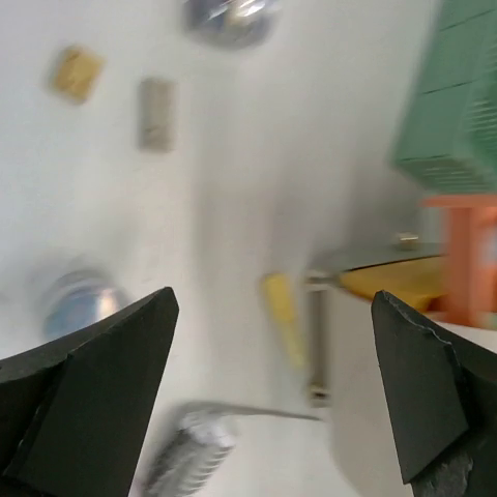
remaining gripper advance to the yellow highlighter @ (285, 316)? Something like 0.120 metres.
